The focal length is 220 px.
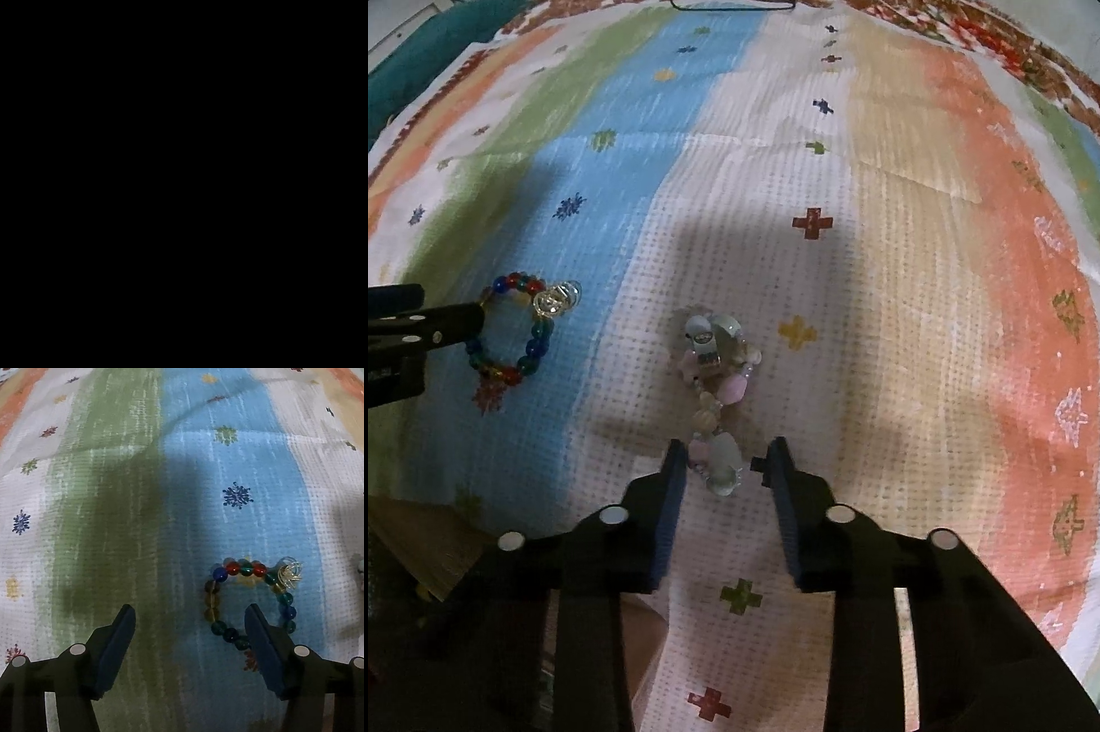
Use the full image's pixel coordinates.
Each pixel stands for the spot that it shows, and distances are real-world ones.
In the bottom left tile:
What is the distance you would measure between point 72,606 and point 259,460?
0.593 ft

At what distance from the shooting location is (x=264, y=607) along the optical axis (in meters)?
0.132

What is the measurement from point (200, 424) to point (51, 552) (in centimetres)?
16.4

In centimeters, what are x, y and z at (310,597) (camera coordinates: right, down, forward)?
(9.1, 3.3, 13.0)

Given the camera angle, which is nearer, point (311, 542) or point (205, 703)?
point (205, 703)

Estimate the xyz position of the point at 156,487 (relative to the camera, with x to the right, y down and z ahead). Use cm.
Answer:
(-1.9, -4.7, 15.6)

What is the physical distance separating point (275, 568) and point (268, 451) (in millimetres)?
100

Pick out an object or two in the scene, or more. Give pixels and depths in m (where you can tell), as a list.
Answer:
- clear wire charm (289,573)
- striped cloth (116,463): 0.163 m

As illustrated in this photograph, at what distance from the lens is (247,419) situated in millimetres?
169

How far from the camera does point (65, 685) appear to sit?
53 millimetres

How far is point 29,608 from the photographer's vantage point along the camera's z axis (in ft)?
0.429

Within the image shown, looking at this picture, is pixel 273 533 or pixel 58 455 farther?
pixel 58 455

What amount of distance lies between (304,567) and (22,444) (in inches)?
12.27

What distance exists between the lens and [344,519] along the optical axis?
0.142 metres

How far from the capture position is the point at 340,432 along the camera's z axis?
165 mm

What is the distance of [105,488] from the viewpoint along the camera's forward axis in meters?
0.157

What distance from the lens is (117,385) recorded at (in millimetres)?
195
